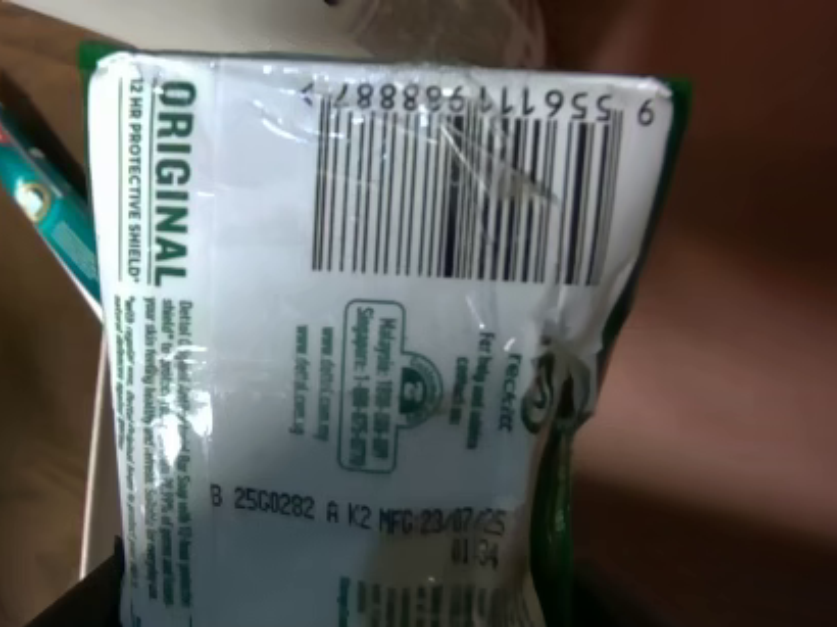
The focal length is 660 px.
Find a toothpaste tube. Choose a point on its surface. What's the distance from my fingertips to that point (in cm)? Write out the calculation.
Where the fingertips would meet: at (354, 608), depth ≈ 9.5 cm
Toothpaste tube: at (41, 193), depth ≈ 26.3 cm
Forward = object depth - fingertip depth = 26.3 - 9.5 = 16.8 cm
Right of the fingertips ≈ -12.5 cm
Down from the fingertips ≈ -10.3 cm
Straight-line distance = sqrt(forward^2 + right^2 + down^2) = sqrt(16.8^2 + (-12.5)^2 + (-10.3)^2) = 23.3 cm
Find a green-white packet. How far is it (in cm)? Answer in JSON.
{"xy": [372, 221], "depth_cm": 5.8}
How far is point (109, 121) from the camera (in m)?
0.060
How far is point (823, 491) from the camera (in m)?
0.156
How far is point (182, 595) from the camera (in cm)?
6.6
